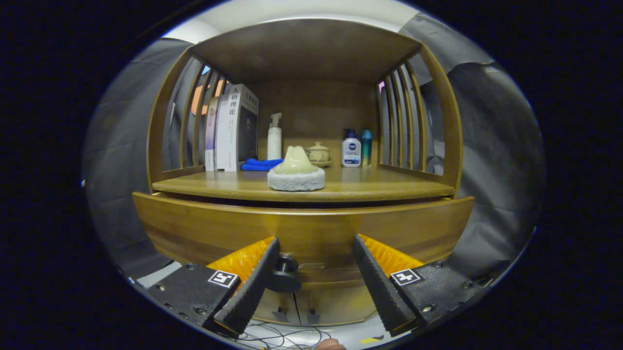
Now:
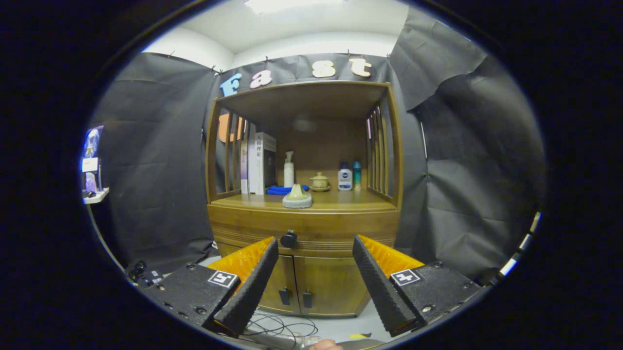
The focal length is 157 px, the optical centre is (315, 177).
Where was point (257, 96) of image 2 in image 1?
[245, 36]
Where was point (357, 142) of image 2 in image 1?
[367, 108]
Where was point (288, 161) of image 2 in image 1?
[274, 126]
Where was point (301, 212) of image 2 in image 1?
[306, 200]
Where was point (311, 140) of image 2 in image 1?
[306, 101]
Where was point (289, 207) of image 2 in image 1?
[282, 190]
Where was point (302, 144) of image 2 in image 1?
[294, 107]
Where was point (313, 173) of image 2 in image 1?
[309, 143]
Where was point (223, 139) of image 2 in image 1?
[196, 113]
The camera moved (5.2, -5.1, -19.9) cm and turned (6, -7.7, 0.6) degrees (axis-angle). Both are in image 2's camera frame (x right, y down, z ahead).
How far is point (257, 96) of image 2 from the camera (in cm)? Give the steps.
Same point in image 1: (245, 36)
Lens distortion: too large to triangulate
Depth by eye ≈ 42.1 cm
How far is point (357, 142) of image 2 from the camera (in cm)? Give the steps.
Same point in image 1: (367, 108)
Lens distortion: too large to triangulate
Depth by eye ≈ 68.5 cm
